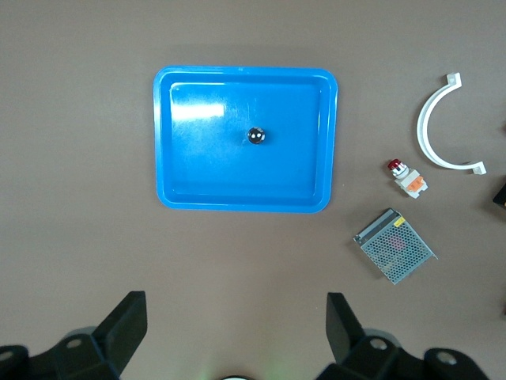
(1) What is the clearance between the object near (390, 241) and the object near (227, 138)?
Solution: 9.5 cm
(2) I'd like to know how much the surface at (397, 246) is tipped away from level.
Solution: 2°
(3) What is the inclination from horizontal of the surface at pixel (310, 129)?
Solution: 0°
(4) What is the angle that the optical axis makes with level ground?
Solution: 79°
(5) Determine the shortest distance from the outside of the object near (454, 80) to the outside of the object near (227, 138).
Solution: 15.8 cm
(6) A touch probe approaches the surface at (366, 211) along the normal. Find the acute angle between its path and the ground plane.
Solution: 90°
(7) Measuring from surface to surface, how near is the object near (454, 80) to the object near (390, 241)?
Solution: 11.3 cm
